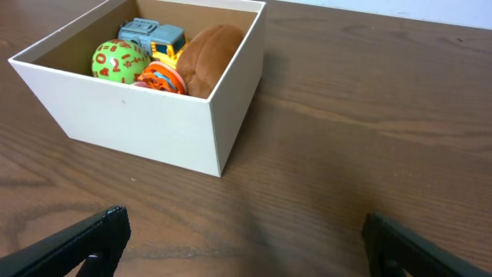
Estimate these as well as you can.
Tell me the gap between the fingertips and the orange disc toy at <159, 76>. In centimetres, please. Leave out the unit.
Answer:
21.3
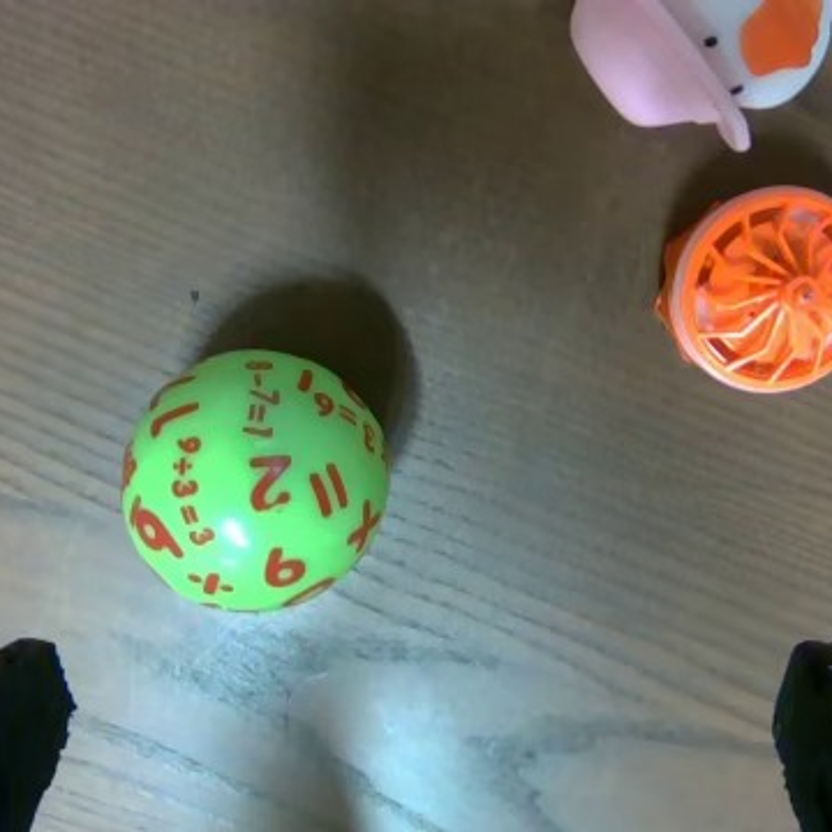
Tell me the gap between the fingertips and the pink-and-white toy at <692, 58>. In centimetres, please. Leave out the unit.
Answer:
14.3
